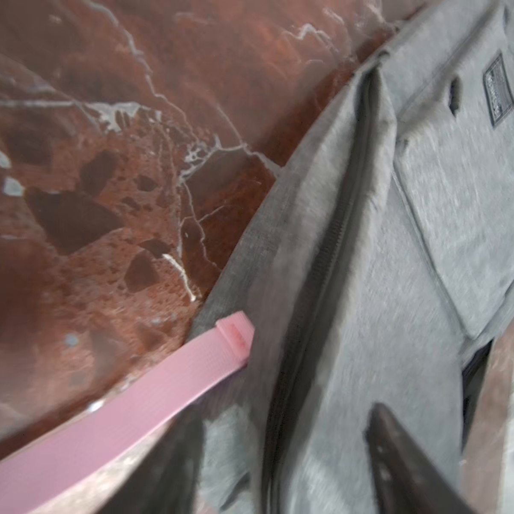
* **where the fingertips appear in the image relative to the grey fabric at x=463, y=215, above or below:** below
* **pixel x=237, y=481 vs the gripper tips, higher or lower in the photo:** lower
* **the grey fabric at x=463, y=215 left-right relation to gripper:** right
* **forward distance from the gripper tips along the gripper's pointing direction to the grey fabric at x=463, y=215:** 15.0cm
